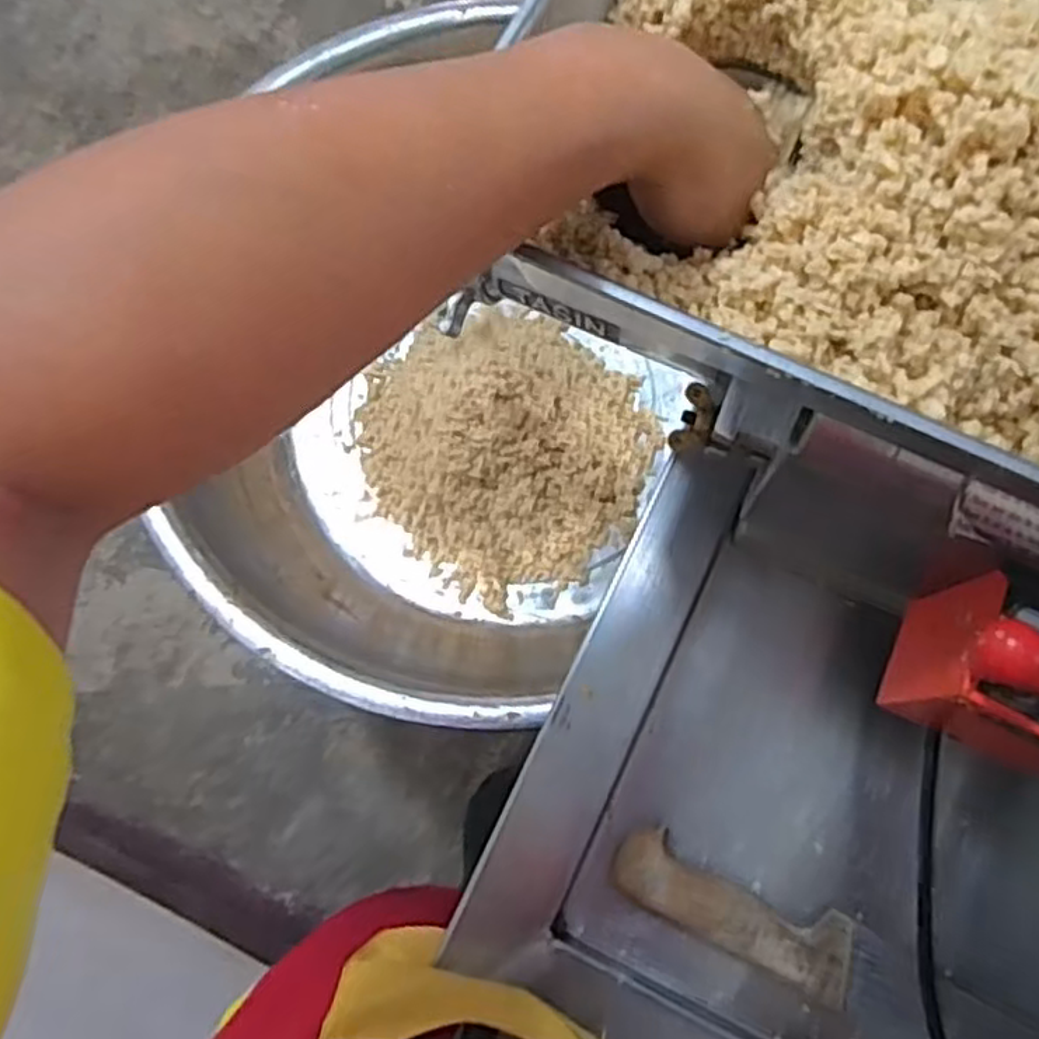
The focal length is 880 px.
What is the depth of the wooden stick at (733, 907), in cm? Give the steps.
Edge pixels: (615, 852), (852, 971)
Physical size: about 14.1 cm
Apparent size = sqrt((852 - 615)^2 + (971 - 852)^2) = 265 px
Depth = focal length * physical size / apparent size = 880 * 14.1 / 265 = 46.8 cm
